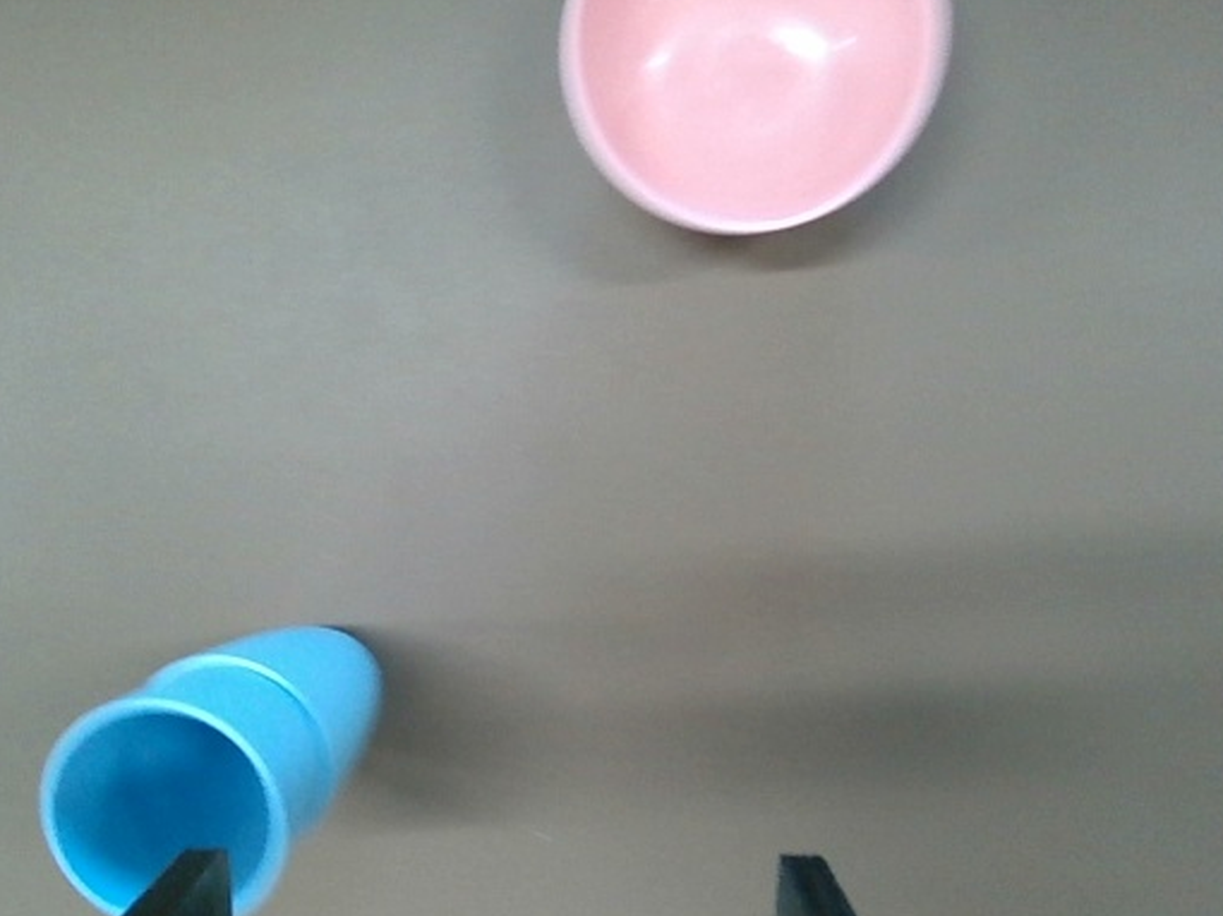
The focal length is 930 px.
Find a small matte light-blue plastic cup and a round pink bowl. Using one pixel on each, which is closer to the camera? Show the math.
Small matte light-blue plastic cup: at (284, 739), depth: about 30.5 cm
Round pink bowl: at (746, 94), depth: about 37.7 cm
Compare the depths: 30.5 < 37.7
Closer: small matte light-blue plastic cup
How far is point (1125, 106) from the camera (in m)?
0.377
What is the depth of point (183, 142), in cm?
41.3
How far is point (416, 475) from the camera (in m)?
0.426
